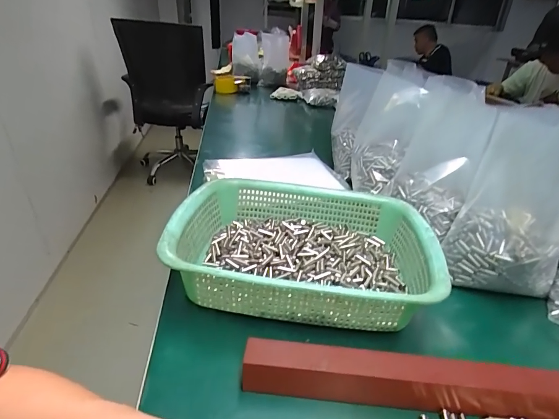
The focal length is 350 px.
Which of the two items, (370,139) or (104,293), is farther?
(104,293)

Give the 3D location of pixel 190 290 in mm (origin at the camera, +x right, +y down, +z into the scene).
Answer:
(-91, 83, 359)

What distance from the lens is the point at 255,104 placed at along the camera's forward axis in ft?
4.493

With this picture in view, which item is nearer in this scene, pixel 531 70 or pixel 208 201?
pixel 208 201

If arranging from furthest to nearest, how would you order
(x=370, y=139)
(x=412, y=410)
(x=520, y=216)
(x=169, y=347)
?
1. (x=370, y=139)
2. (x=520, y=216)
3. (x=169, y=347)
4. (x=412, y=410)

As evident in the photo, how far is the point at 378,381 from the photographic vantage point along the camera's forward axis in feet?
0.920

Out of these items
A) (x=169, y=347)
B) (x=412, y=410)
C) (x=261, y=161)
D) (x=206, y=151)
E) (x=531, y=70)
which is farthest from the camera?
(x=531, y=70)

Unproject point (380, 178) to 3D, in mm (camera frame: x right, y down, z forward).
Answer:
(181, -56, 610)

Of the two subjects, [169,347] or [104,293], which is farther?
[104,293]

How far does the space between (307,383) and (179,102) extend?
227.8 cm

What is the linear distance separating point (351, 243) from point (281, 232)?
0.312 ft

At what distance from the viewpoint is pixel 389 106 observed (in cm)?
61.9

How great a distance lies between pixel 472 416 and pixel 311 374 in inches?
5.67

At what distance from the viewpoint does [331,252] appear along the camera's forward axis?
17.55 inches

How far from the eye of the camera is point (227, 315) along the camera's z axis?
1.211 feet

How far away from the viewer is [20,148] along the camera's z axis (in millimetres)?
1497

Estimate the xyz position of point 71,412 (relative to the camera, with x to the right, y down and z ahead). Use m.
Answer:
(-0.134, 0.131, 0.233)

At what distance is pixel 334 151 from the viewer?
74.8 centimetres

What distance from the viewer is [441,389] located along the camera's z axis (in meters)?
0.297

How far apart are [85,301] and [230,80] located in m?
1.414

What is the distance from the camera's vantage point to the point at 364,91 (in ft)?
2.260

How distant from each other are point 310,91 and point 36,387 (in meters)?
1.263

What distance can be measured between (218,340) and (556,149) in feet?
1.438
